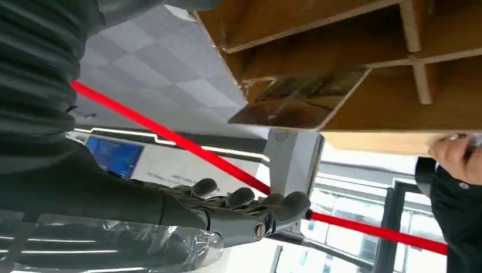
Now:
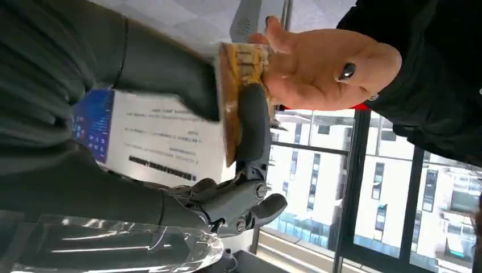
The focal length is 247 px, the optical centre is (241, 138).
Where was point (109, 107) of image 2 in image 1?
[133, 162]
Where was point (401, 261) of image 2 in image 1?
out of view
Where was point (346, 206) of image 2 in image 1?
out of view
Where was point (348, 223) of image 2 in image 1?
out of view
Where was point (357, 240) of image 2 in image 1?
out of view
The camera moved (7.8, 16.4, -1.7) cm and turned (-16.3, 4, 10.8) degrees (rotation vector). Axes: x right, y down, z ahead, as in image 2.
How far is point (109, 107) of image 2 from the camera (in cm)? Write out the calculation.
In image 1: (133, 162)
Lens distortion: small
Corrected for the turn = (133, 162) rotated by (16.3, -4, -10.8) degrees = (112, 114)
Disparity in y = 114 - 107 = 7 px, too small to triangulate
Estimated depth ~ 531.9 cm
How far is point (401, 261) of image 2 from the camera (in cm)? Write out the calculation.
In image 1: out of view, so can't triangulate
Estimated depth ~ 282.3 cm
